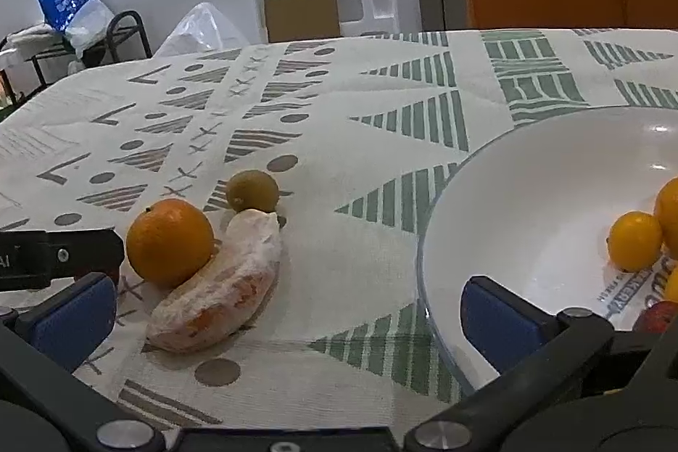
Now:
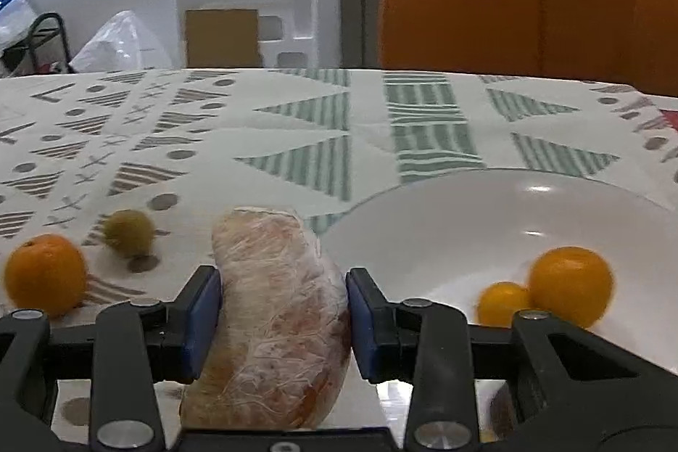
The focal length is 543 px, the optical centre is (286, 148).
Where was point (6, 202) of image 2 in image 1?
[117, 178]
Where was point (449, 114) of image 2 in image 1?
[552, 65]
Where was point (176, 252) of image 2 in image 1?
[302, 210]
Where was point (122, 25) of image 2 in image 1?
[202, 16]
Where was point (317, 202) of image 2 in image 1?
[438, 153]
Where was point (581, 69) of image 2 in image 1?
[665, 24]
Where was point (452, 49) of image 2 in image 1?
[540, 10]
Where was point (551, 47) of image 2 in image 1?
[634, 3]
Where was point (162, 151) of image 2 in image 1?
[274, 116]
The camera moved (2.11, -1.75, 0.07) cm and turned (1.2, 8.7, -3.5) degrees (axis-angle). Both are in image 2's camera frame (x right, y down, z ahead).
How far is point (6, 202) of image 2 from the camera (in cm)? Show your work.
Same point in image 1: (117, 178)
Lens distortion: too large to triangulate
Estimated depth ~ 32.6 cm
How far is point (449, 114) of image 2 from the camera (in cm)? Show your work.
Same point in image 1: (552, 65)
Lens distortion: too large to triangulate
Estimated depth ~ 39.7 cm
